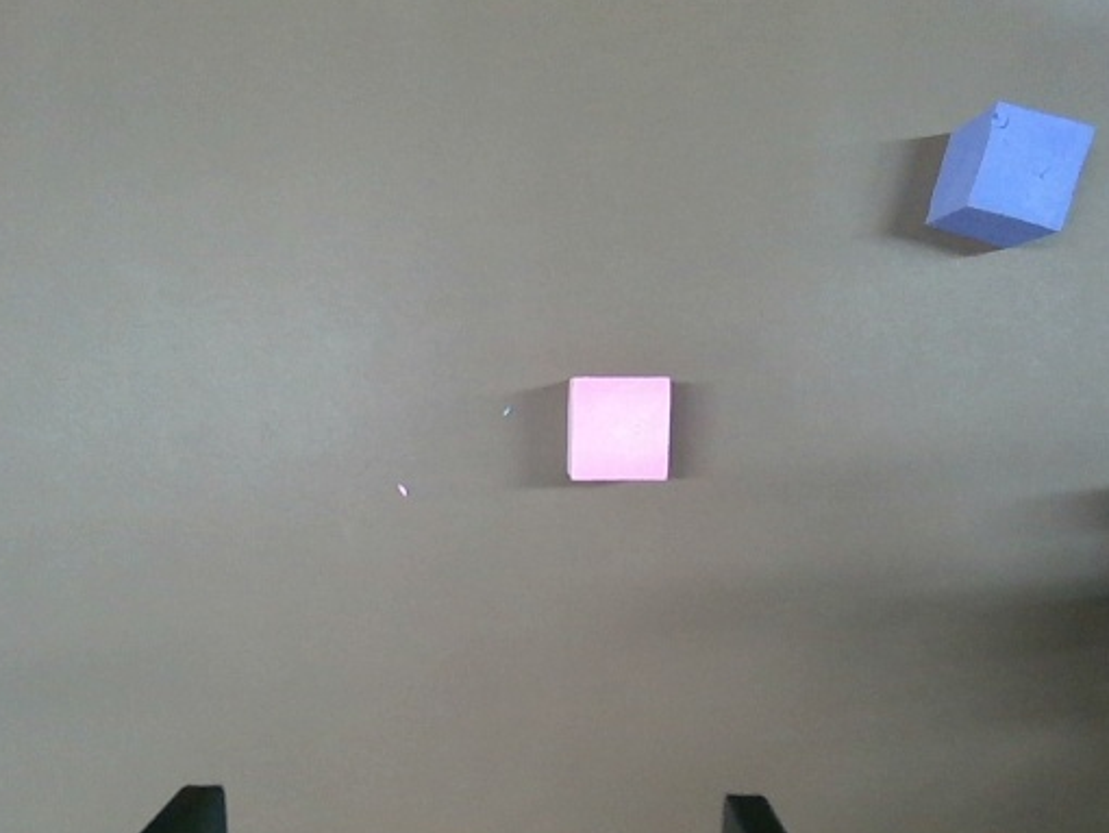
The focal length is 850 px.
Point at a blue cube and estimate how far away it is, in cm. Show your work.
Location: (1012, 162)
Opposite edges: (944, 156), (1073, 194)
Size in the image = sqrt((1073 - 944)^2 + (194 - 156)^2) = 134 px
True size: about 7.9 cm
Distance = focal length * true size / size in the image = 850 * 7.9 / 134 = 50.1 cm
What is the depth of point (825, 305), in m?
0.565
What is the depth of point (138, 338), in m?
0.570
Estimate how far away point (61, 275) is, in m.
0.566
